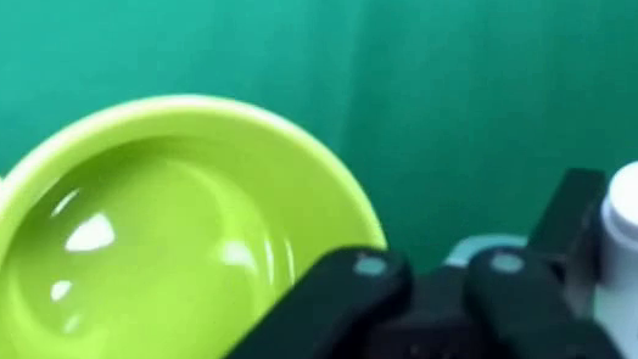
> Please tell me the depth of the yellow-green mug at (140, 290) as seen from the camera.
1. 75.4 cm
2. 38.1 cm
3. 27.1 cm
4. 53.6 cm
3. 27.1 cm
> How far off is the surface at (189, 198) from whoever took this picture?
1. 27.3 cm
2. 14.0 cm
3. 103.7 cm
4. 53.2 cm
1. 27.3 cm
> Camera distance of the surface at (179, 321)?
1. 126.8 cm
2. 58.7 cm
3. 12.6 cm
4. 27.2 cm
4. 27.2 cm
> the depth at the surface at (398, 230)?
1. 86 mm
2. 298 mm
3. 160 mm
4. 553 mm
2. 298 mm
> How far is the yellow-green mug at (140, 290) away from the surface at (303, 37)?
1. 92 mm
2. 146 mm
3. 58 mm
1. 92 mm
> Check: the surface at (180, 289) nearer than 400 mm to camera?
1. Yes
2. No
1. Yes
